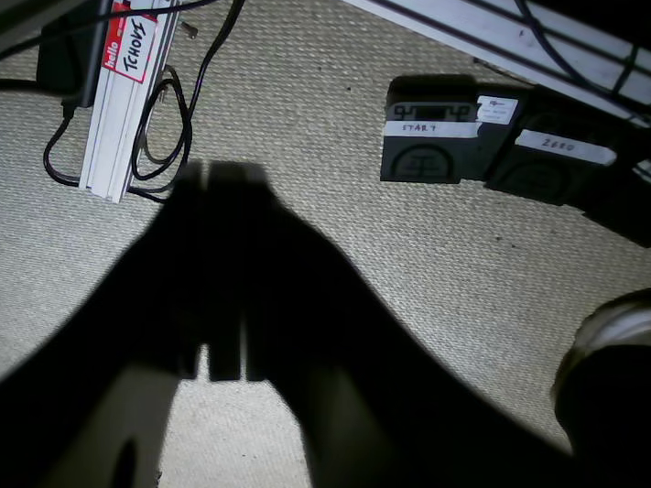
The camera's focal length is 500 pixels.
the surface at x=345, y=245 z distance from camera = 74.2 cm
farther item, the white-toed shoe seen at x=622, y=331 vs the surface at x=454, y=62 = The white-toed shoe seen at x=622, y=331
measured depth of the surface at x=535, y=55 = 50.1 cm
the white-toed shoe seen at x=622, y=331 / the surface at x=68, y=264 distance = 82.9 cm
greater camera distance (the surface at x=216, y=475, the surface at x=562, y=26) = The surface at x=216, y=475
viewer distance to the surface at x=434, y=287 = 78.2 cm
the surface at x=68, y=264 observed depth = 80.7 cm
true distance the surface at x=454, y=62 to the surface at x=434, y=287 = 33.8 cm
